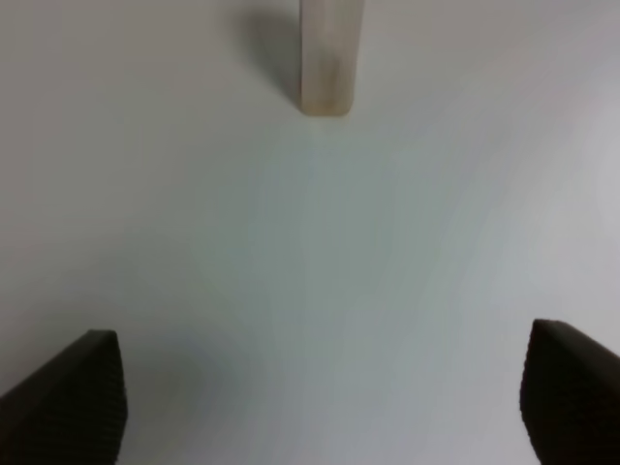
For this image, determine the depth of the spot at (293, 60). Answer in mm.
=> From the viewpoint of this photo, the spot at (293, 60) is 455 mm away.
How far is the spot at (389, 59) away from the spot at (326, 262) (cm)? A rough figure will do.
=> The distance of the spot at (389, 59) from the spot at (326, 262) is about 20 cm.
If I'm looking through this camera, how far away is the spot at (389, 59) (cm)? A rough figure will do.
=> The range from the camera to the spot at (389, 59) is 47 cm.
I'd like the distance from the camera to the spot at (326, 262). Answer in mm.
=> From the lens, the spot at (326, 262) is about 362 mm away.
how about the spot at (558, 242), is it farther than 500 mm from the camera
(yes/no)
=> no
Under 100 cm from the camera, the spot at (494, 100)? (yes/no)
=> yes
